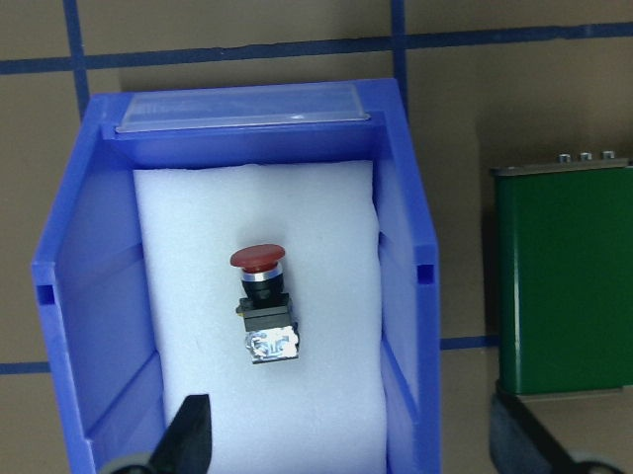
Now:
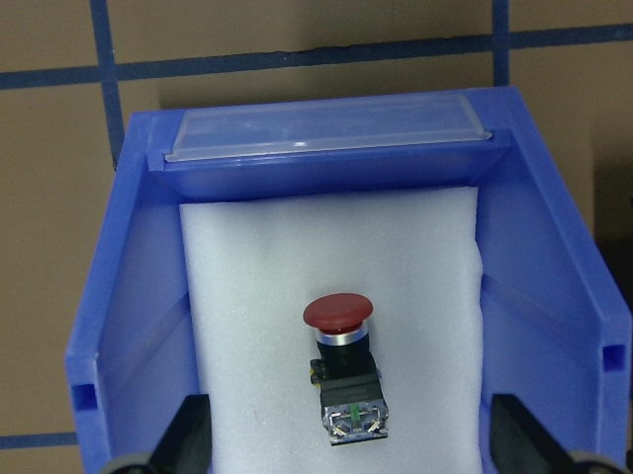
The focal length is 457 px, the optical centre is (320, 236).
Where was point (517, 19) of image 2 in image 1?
[412, 24]
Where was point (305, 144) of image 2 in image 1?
[225, 121]
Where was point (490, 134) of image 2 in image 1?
[368, 116]
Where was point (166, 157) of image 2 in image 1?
[116, 129]
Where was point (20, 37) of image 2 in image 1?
[5, 32]
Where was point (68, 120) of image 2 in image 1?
[46, 101]
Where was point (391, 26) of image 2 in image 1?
[309, 28]
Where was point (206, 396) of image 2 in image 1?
on the gripper
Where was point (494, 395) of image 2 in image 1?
on the gripper
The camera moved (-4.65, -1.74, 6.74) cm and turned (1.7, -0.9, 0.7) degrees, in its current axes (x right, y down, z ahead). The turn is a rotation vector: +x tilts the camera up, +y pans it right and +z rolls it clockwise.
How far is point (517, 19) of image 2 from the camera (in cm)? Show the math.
Same point in image 1: (412, 24)
Lens distortion: small
Without the rotation = (412, 24) rotated by (-1.7, 0.9, -0.7) degrees = (416, 38)
Shift in x = 416 - 517 = -101 px
Pixels from centre = 416 - 320 = 96 px
Depth = (focal length · move right - pixels from centre · move ahead) / shift = (457 · (-4.65) - 96 · 6.74) / (-101) = (-2125.05 - 647.04) / (-101) = -2772.09 / (-101) = 27.4 cm
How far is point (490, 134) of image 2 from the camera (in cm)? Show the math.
Same point in image 1: (368, 116)
Lens distortion: small
Without the rotation = (368, 116) rotated by (-1.7, 0.9, -0.7) degrees = (374, 130)
Shift in x = 374 - 490 = -116 px
Pixels from centre = 374 - 320 = 54 px
Depth = (focal length · move right - pixels from centre · move ahead) / shift = (457 · (-4.65) - 54 · 6.74) / (-116) = (-2125.05 - 363.96) / (-116) = -2489.01 / (-116) = 21.5 cm
